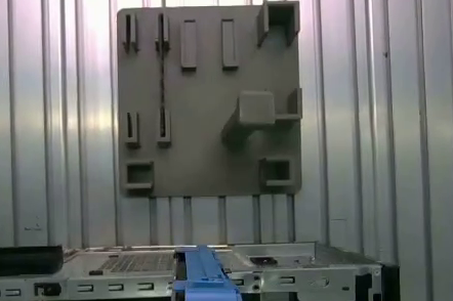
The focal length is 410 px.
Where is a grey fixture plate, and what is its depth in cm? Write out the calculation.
Pixel: (190, 60)
Edges: (208, 7), (211, 195)
Apparent size = √((211 − 208)² + (195 − 7)²) = 188 px
True size ≈ 21.6 cm
Depth = focal length × true size ÷ apparent size = 410 × 21.6 ÷ 188 = 47.1 cm
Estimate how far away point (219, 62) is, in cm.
46.5
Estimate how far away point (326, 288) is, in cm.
30.0
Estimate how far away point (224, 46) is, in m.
0.46
